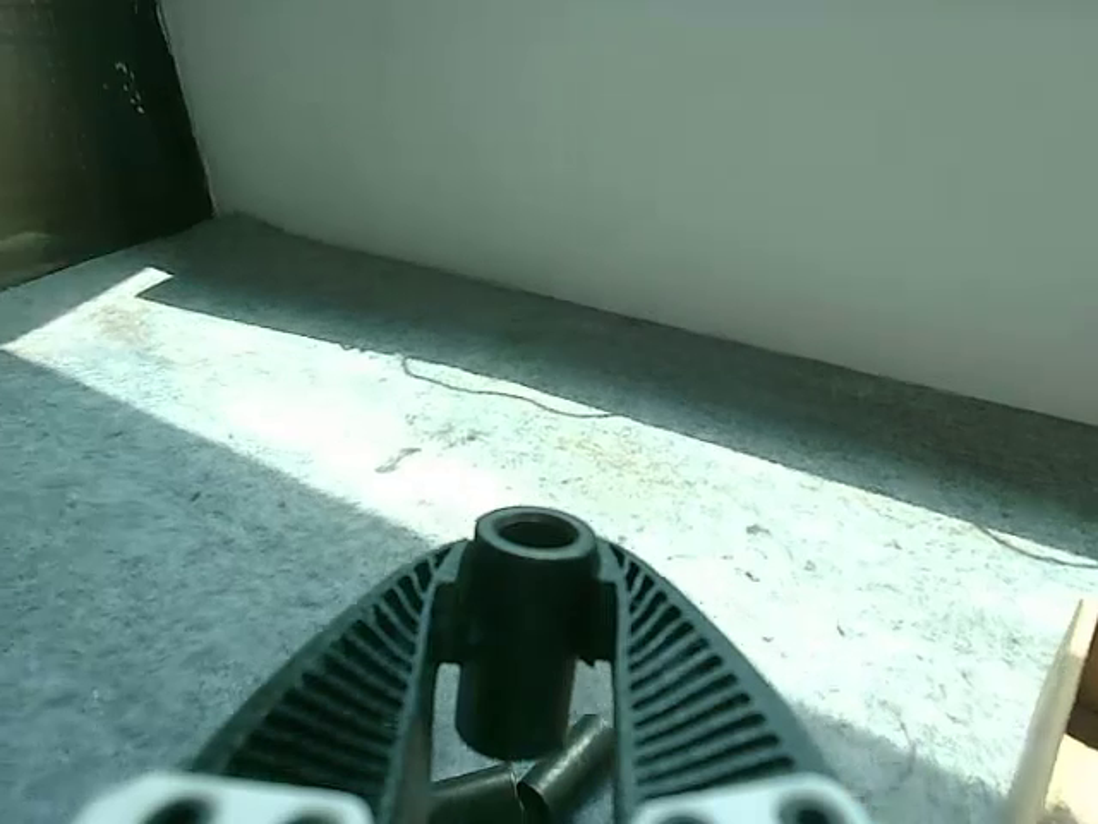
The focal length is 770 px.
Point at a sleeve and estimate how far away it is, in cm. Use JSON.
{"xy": [524, 627], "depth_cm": 11.5}
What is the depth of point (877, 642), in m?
0.30
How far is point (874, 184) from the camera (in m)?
0.43
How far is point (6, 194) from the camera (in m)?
0.64
